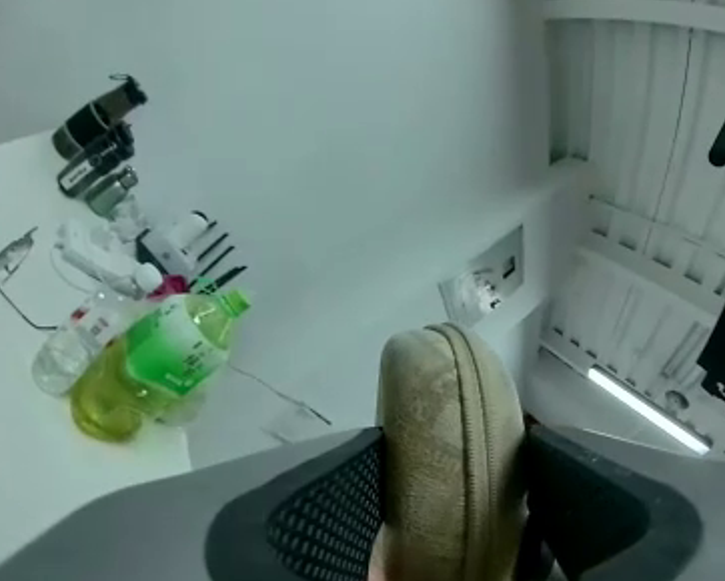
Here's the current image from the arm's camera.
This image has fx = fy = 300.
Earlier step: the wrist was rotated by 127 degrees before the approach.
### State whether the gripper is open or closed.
Partly open, closed around an object

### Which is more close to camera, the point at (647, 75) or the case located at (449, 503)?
Of the point at (647, 75) and the case located at (449, 503), the one in front from the camera's view is the case located at (449, 503).

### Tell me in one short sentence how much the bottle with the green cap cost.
I can't tell the bottle's price from the photo.

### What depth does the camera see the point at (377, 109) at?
In this image, the depth of the point at (377, 109) is roughly 101 cm.

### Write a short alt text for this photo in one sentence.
A gripper holds a beige zippered item near a white table with bottles and other clutter, with a lit tube light overhead.

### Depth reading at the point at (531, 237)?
Seen from the camera, the point at (531, 237) lies at a depth of 150 cm.

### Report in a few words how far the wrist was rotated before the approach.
127 degrees

